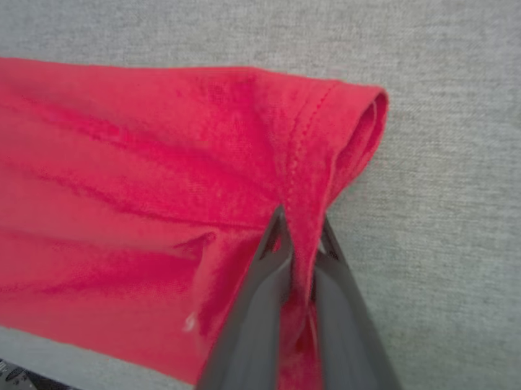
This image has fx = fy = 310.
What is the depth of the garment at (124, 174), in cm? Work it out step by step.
Real size: about 12.5 cm
Edges: (98, 351), (141, 69)
Size in the image = sqrt((141 - 98)^2 + (351 - 69)^2) = 285 px
Depth = focal length * real size / size in the image = 310 * 12.5 / 285 = 13.6 cm
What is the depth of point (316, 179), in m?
0.090
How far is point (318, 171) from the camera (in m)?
0.090
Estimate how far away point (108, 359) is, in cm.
14.4
